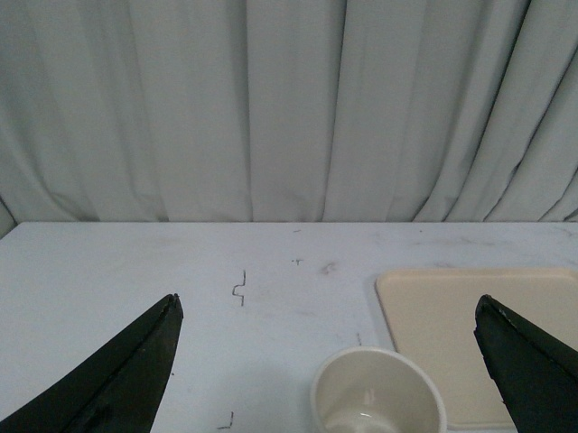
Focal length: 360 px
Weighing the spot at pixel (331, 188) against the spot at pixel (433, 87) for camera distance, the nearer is the spot at pixel (433, 87).
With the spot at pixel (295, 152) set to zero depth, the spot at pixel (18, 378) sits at -175 mm.
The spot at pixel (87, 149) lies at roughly 520 mm from the camera.
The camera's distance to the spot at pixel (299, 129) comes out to 514 mm.
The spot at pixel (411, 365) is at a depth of 290 mm.
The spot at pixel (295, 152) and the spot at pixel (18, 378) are 424 mm apart.
